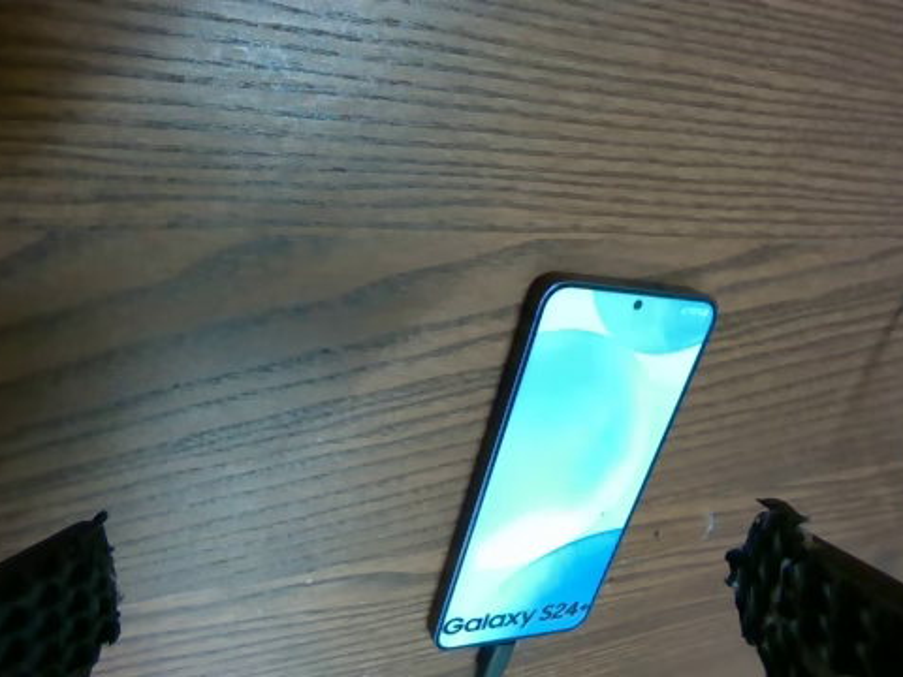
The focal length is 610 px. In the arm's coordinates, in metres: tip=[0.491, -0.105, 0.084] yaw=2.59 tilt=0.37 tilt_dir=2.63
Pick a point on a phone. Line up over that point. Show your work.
Phone: pixel (610, 339)
Going straight down, the gripper lands at: (291, 332)
Offset right in the image ≈ 0.103 m
Offset up in the image ≈ -0.015 m
Image right, in the arm's axes = (cos(yaw), sin(yaw)) = (cos(2.59), sin(2.59)) = (-0.852, 0.524)
Image up, in the arm's axes = (-sin(yaw), cos(yaw)) = (-0.524, -0.852)
Move = offset right * image right + offset up * image up = 0.103 * (-0.852, 0.524) + (-0.015) * (-0.524, -0.852) = (-0.080, 0.067) m
New position = tip + move = (0.491, -0.105) + (-0.080, 0.067) = (0.411, -0.038) m
Length of the move = sqrt((-0.080)^2 + 0.067^2) = 0.104 m
Lined up already (within 0.02 m)? 0.104 >= 0.02, so no
